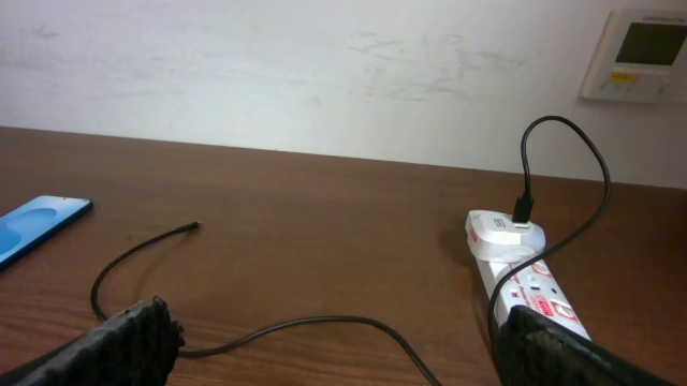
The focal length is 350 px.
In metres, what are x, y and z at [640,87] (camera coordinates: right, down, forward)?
(0.456, -0.159, 0.524)

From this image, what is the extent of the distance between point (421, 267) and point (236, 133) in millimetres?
418

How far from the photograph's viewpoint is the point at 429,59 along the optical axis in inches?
21.33

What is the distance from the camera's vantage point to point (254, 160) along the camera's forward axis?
1.966ft

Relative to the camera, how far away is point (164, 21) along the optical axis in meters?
0.55

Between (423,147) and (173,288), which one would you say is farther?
(423,147)

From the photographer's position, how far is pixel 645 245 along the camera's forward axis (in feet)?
1.45

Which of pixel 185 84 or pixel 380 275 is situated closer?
pixel 380 275

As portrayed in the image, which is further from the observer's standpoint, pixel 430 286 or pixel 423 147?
pixel 423 147

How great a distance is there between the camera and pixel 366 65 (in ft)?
1.82

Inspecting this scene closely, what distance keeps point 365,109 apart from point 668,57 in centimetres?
44.6

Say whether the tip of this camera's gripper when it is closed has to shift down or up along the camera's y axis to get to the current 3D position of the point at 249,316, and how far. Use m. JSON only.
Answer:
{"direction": "down", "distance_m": 0.076}

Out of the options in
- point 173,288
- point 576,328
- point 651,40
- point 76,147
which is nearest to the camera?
point 576,328

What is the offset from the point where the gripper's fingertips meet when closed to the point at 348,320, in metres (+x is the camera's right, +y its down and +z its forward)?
(0.007, 0.080, 0.216)

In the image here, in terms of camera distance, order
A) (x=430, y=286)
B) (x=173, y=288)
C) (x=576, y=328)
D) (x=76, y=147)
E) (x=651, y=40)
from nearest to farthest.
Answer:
(x=576, y=328), (x=173, y=288), (x=430, y=286), (x=651, y=40), (x=76, y=147)

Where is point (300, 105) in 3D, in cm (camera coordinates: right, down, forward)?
(-6.9, -14.7, 59.5)

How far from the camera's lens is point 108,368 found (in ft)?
0.23

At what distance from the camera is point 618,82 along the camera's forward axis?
52.3 cm

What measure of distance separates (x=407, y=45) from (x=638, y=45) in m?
0.33

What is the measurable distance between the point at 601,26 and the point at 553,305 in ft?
1.43

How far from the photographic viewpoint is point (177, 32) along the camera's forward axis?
55.6 cm

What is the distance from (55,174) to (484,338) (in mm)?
611

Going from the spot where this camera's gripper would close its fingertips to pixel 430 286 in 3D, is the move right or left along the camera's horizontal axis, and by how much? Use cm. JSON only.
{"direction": "right", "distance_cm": 9.2}

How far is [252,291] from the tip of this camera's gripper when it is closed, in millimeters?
261

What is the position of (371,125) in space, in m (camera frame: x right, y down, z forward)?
(0.054, -0.113, 0.601)

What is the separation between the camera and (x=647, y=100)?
20.95 inches

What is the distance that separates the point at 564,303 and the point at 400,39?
1.364 ft
